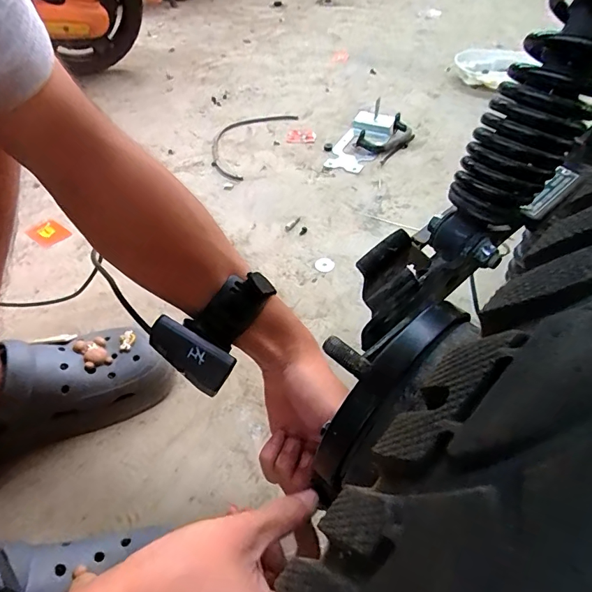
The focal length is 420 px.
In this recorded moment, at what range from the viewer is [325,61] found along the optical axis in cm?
134.3

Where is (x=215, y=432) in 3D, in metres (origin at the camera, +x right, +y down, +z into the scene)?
(-0.088, 0.149, 0.460)

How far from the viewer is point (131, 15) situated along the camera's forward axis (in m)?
1.194

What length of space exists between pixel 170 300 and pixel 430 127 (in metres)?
0.881

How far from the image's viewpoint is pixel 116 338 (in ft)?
1.614

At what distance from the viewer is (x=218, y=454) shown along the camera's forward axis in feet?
1.457

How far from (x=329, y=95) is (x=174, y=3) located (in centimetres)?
113.5

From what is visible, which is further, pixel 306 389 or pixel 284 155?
pixel 284 155

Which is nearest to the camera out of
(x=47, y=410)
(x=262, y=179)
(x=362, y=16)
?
(x=47, y=410)

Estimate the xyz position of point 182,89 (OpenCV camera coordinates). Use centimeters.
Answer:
(-32.3, -58.7, 120.4)

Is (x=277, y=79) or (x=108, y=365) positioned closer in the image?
(x=108, y=365)

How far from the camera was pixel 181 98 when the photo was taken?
3.846 feet

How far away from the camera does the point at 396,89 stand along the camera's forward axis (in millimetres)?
1166

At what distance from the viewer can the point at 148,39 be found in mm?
1519

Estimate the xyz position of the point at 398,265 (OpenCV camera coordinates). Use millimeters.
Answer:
(59, -18, 244)

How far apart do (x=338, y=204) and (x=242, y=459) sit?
51.2 cm

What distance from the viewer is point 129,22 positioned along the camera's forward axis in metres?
1.198

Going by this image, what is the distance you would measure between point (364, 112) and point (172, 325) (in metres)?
0.902

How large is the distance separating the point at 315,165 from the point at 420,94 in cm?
52.3

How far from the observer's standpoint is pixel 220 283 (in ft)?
1.107

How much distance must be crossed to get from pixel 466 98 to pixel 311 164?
567mm

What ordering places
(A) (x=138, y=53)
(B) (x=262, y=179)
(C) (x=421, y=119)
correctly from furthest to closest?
(A) (x=138, y=53) → (C) (x=421, y=119) → (B) (x=262, y=179)

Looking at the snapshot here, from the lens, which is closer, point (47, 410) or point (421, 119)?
point (47, 410)
